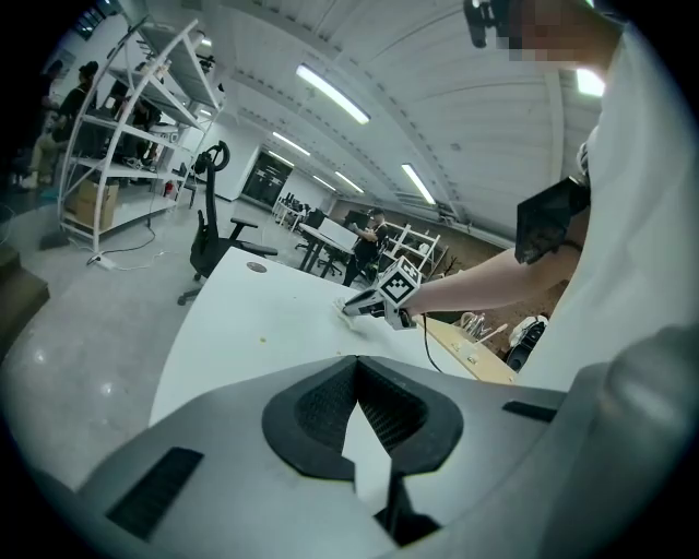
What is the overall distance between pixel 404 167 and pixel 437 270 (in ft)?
8.509

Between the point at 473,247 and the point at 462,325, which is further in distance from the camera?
the point at 473,247

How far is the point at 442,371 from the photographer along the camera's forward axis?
0.428m

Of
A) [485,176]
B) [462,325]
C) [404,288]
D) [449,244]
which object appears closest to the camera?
[404,288]

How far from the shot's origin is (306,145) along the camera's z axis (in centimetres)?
430.6

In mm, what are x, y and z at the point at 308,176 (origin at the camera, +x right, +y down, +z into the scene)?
(-1611, -3652, 5321)

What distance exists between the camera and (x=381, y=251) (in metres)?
2.525

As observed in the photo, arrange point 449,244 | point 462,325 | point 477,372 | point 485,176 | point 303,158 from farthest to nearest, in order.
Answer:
point 303,158, point 449,244, point 485,176, point 462,325, point 477,372

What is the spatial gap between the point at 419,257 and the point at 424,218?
4.872 feet

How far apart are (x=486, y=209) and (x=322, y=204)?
5.108m

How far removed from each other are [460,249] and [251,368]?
4.595 m

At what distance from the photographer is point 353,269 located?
2.535 m

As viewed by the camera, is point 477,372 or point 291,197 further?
point 291,197

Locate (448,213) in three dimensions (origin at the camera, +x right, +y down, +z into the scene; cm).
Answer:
(240.7, -161.9, 370.1)

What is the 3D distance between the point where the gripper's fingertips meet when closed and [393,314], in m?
0.260

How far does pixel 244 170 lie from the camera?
461.5 centimetres

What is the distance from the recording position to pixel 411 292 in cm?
32.6

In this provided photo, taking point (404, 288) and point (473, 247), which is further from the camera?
point (473, 247)

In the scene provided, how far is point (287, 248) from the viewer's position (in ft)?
11.878

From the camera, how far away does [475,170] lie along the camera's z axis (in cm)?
200.4

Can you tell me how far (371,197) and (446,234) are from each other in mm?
2738

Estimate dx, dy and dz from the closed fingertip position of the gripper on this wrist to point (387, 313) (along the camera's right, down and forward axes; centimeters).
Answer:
(6.8, 2.8, 24.9)

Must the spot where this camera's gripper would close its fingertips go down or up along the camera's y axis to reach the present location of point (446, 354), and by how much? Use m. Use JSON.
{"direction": "down", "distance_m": 0.254}

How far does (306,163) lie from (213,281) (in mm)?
6418

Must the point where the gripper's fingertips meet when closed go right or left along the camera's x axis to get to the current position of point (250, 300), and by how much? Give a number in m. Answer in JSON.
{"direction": "left", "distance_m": 0.206}

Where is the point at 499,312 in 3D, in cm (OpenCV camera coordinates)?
(304.0, 74.1, 273.3)

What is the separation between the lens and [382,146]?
2.863m
